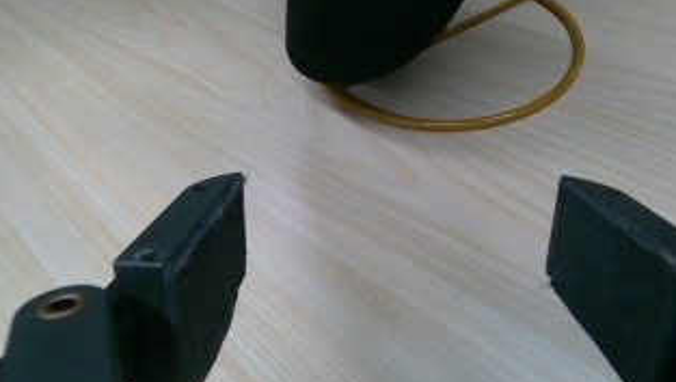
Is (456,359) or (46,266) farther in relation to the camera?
(46,266)

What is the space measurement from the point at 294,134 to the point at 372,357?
11.8 centimetres

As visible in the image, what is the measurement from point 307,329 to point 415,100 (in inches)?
5.19

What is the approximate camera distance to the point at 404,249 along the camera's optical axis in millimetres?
190

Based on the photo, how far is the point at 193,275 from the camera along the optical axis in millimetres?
73

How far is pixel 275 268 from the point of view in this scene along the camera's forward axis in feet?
0.628

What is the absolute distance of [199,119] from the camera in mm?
254

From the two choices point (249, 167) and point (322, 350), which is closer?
point (322, 350)

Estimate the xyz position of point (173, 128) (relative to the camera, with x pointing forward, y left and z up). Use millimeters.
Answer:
(252, 88, 34)

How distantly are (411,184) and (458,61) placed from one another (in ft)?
0.306

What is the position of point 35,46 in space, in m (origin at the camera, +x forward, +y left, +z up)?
(0.321, 0.208, 0.100)

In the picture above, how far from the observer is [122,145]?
24.8 cm

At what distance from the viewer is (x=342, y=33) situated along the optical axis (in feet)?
0.619

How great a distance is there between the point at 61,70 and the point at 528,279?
0.298 metres

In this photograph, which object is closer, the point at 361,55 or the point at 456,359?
the point at 456,359

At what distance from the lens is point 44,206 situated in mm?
227

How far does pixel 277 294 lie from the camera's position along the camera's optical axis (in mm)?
185
